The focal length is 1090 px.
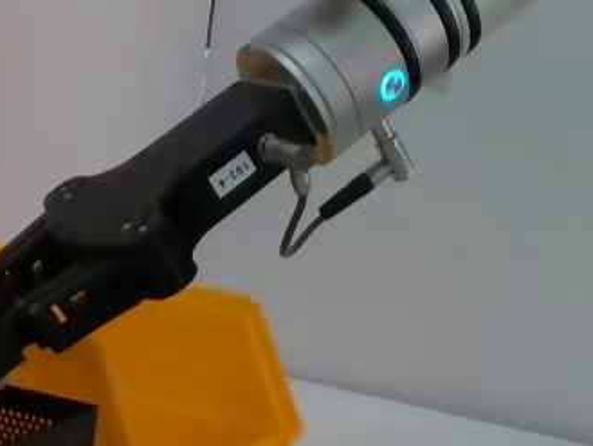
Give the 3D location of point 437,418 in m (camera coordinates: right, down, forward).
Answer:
(0.107, 0.148, 0.842)

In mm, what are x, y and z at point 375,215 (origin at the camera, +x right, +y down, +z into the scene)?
(64, -6, 890)

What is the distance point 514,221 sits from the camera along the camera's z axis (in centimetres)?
85.0

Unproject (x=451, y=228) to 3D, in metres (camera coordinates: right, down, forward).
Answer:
(0.123, 0.004, 0.868)

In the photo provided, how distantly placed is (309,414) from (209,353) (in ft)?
0.858

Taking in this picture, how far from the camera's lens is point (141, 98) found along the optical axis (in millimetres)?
853

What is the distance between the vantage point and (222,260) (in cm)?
94.4

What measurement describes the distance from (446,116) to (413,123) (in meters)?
0.027

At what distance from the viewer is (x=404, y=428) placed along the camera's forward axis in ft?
2.630

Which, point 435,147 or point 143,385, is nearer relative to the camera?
point 143,385

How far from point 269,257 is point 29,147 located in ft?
0.838

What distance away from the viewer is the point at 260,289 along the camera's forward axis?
0.932 m

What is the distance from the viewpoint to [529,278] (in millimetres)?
848

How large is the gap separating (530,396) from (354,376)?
0.144m

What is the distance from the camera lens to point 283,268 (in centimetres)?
92.3

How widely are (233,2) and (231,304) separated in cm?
42.5

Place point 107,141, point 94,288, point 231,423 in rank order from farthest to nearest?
point 107,141 > point 231,423 > point 94,288

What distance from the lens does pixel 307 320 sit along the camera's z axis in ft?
3.013

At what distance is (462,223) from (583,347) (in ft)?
0.434

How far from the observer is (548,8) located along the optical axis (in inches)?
32.75

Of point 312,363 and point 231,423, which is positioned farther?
point 312,363

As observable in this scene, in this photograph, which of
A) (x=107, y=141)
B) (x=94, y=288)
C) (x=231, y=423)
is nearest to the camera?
(x=94, y=288)
